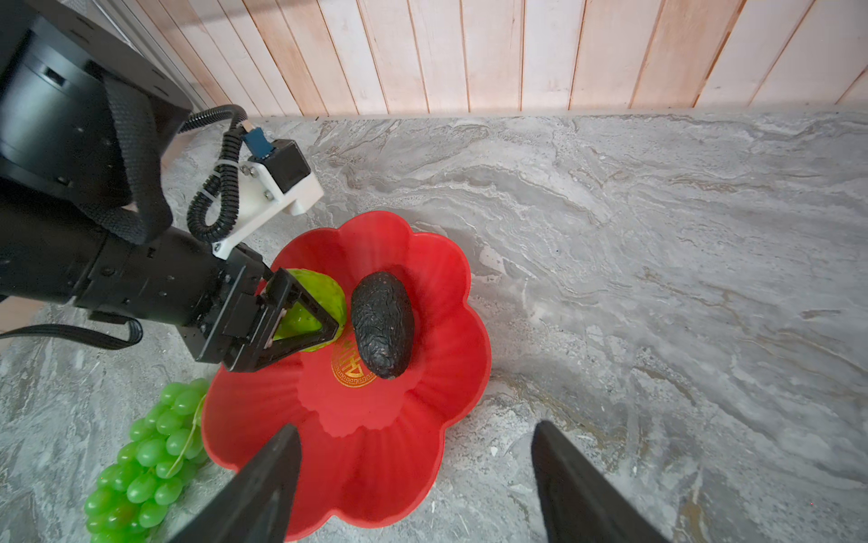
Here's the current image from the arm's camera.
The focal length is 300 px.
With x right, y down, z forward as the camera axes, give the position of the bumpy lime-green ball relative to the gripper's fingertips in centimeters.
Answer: (-9.1, -0.7, 15.3)
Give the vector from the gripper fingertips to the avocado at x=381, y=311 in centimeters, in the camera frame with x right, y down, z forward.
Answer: (-2.5, -1.5, 16.0)
